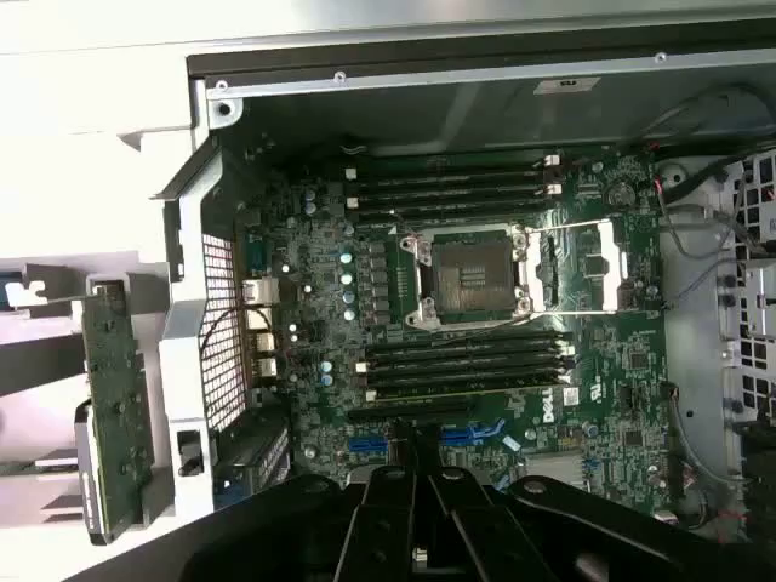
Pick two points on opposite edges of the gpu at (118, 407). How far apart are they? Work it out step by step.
Physical size: about 16.7 cm
Opposite edges: (115, 280), (121, 532)
Apparent size = sqrt((121 - 115)^2 + (532 - 280)^2) = 252 px
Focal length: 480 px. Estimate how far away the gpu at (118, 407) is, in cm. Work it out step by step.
Distance from the camera = focal length * physical size / apparent size = 480 * 16.7 / 252 = 31.8 cm
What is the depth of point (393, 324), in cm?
35.3
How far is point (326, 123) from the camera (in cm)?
26.5
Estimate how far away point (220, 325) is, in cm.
28.0
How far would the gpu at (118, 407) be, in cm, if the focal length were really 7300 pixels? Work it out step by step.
Distance from the camera = focal length * physical size / apparent size = 7300 * 16.7 / 252 = 483.8 cm
